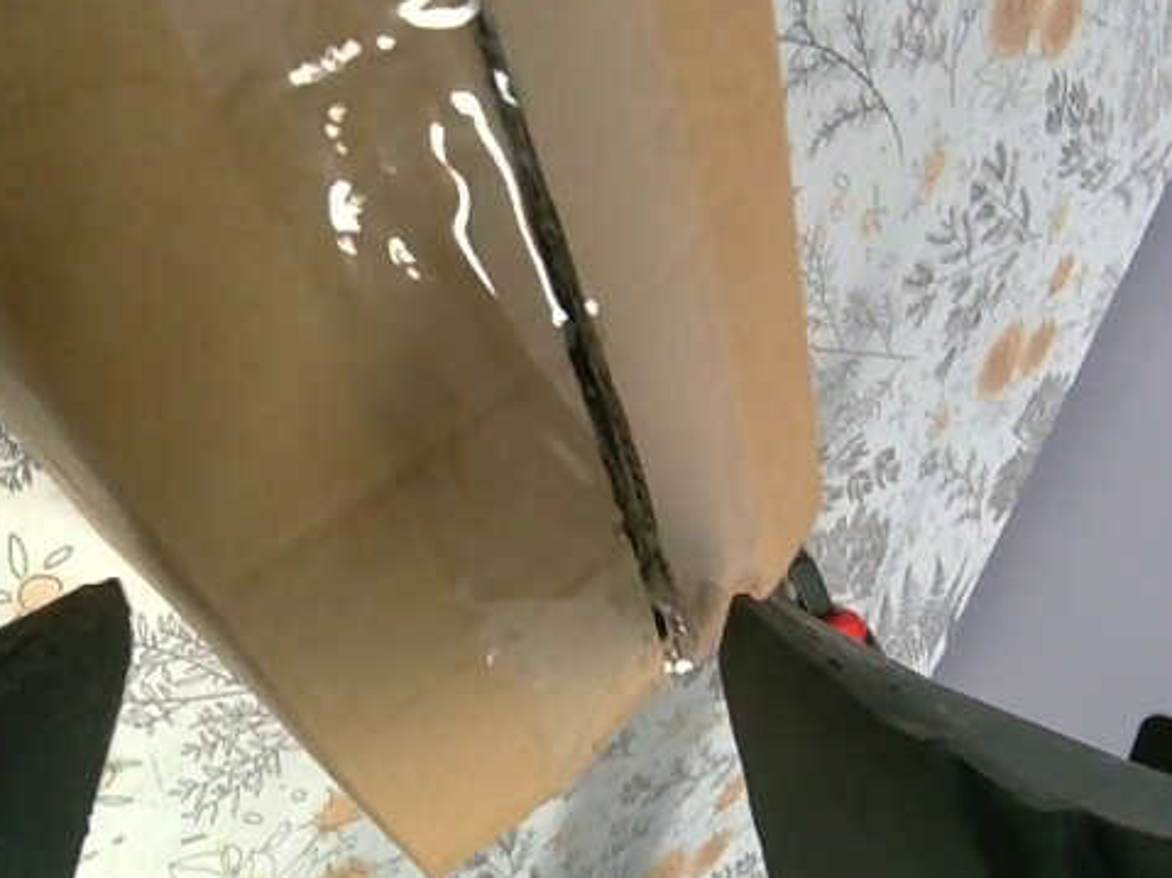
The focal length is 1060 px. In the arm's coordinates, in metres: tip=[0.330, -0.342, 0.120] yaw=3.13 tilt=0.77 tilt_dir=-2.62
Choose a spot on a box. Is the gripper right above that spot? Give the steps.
Box: at (128, 106)
Where the gripper would land: (424, 622)
Error right in the image ≈ -0.040 m
Error up in the image ≈ 0.076 m
Image right, in the arm's axes = (cos(yaw), sin(yaw)) = (cos(3.13), sin(3.13)) = (-1.000, 0.012)
Image up, in the arm's axes = (-sin(yaw), cos(yaw)) = (-0.012, -1.000)
Move = error right * image right + error up * image up = -0.040 * (-1.000, 0.012) + 0.076 * (-0.012, -1.000) = (0.039, -0.076) m
Target = tip + move = (0.330, -0.342) + (0.039, -0.076) = (0.369, -0.418) m
Distance to move = sqrt(0.039^2 + (-0.076)^2) = 0.085 m
Lined up (within 0.02 m)? 0.085 >= 0.02, so no
